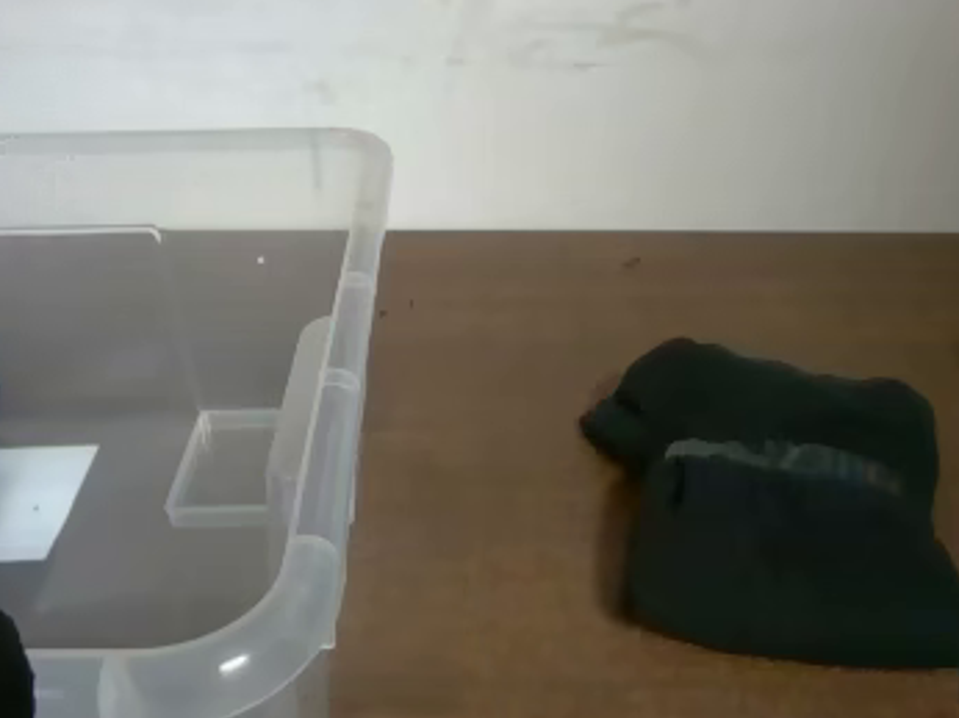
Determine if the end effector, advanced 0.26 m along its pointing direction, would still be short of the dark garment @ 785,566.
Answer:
no
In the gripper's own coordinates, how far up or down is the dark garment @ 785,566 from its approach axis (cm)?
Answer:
down: 13.0 cm
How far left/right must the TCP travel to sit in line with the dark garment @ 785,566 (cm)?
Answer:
right: 11.2 cm
